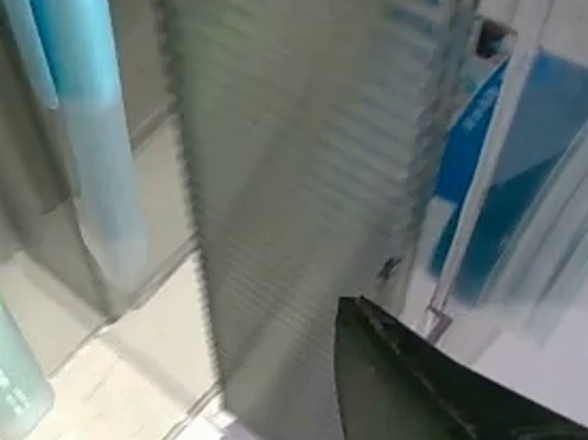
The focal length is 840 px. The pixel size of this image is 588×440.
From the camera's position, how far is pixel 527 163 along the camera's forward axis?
0.628 ft

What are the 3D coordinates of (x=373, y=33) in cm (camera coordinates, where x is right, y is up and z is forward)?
(1.0, 2.5, 11.6)

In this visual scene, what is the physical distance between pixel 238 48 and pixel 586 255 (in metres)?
0.097

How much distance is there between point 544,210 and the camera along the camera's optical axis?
0.191 metres

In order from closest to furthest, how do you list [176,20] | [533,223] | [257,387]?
1. [176,20]
2. [533,223]
3. [257,387]

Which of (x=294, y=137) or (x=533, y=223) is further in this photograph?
(x=533, y=223)

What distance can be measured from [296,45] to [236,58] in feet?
0.047

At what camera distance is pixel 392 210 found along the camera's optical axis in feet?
0.448

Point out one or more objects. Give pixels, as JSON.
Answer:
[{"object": "clear drawers", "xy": [152, 406]}, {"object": "light-blue marker", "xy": [69, 63]}]

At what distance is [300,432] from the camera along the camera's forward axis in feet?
0.777

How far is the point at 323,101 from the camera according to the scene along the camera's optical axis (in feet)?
0.428

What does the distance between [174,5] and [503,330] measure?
11.6cm

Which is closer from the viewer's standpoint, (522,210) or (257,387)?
(522,210)

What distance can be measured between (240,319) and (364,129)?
0.093 meters

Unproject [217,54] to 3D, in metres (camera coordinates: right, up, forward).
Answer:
(-0.013, 0.027, 0.139)

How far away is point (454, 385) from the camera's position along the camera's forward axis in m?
0.103

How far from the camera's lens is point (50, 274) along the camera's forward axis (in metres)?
0.357

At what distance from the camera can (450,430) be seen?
8.9cm
